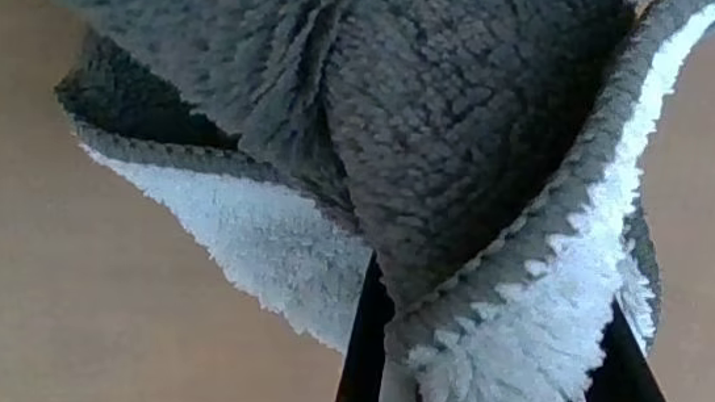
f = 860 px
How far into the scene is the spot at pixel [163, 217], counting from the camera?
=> about 16.3 cm
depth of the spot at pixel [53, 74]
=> about 14.5 cm
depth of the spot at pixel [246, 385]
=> about 18.4 cm
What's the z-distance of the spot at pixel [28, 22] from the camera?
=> about 14.1 cm
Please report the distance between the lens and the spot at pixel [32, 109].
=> about 14.6 cm
